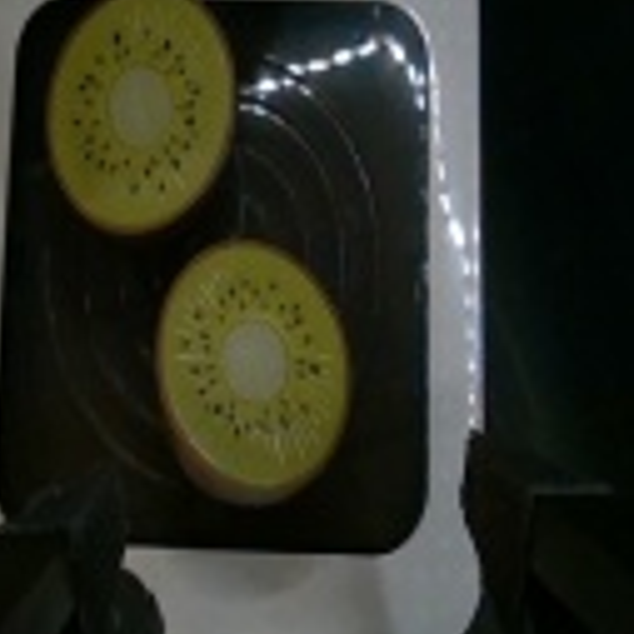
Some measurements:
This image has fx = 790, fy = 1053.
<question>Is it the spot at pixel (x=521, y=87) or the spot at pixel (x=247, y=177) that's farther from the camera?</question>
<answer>The spot at pixel (x=521, y=87).</answer>
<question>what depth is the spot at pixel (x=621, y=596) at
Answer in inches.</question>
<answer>3.8 inches.</answer>
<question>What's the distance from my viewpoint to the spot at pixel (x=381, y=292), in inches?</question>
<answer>8.3 inches.</answer>
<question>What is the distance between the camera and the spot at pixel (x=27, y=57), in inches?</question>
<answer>8.4 inches.</answer>
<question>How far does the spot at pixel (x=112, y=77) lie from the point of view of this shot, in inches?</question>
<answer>7.1 inches.</answer>
